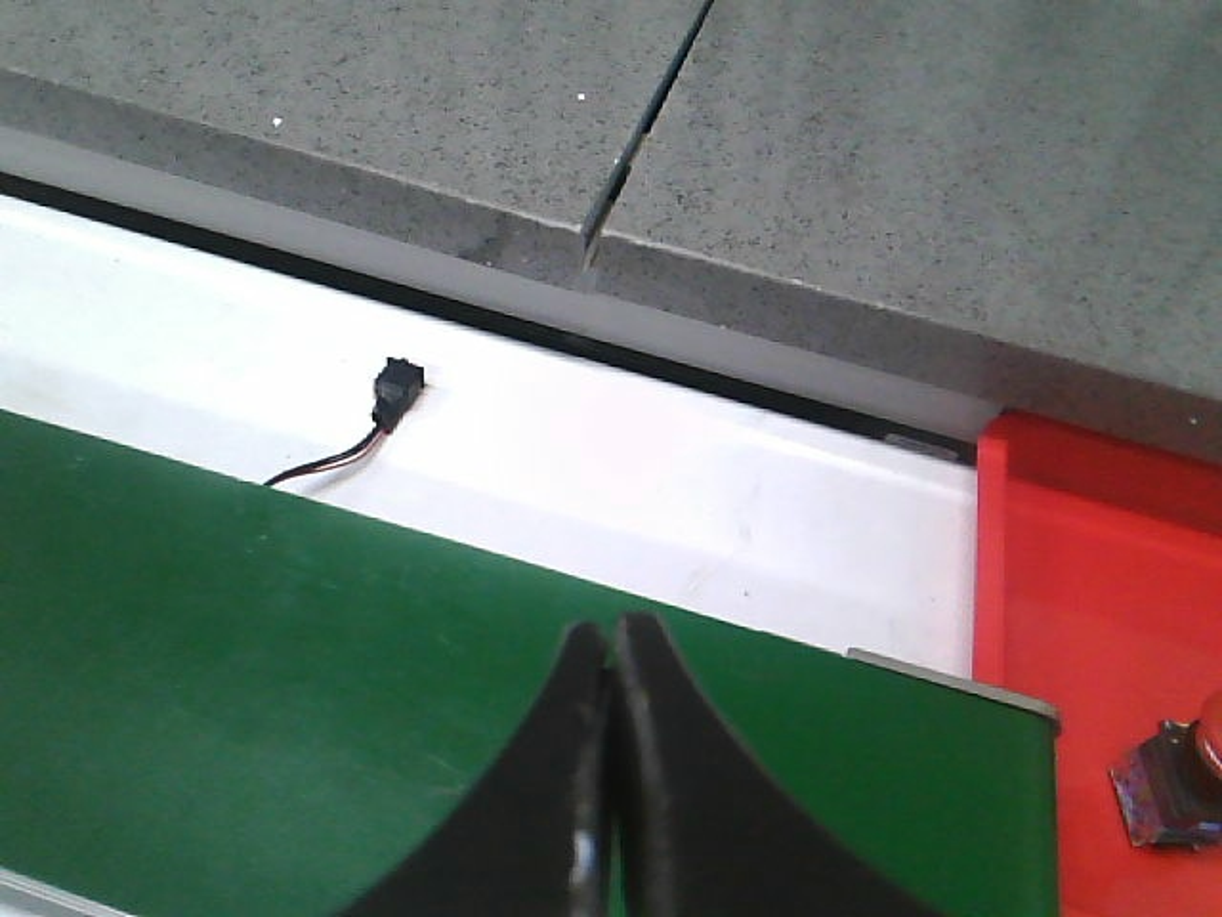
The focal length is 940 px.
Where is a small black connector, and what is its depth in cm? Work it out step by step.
Position in the image: (401, 383)
Opposite edges: (374, 421), (412, 364)
Size in pixels = √((412 - 374)² + (421 - 364)²) = 69 px
Physical size ≈ 3.7 cm
Depth = focal length · physical size / size in pixels = 940 · 3.7 / 69 = 50.4 cm
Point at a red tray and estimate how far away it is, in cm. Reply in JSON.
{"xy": [1100, 530], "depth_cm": 48.4}
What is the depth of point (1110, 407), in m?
0.439
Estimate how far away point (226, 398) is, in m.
0.483
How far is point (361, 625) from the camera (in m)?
0.334
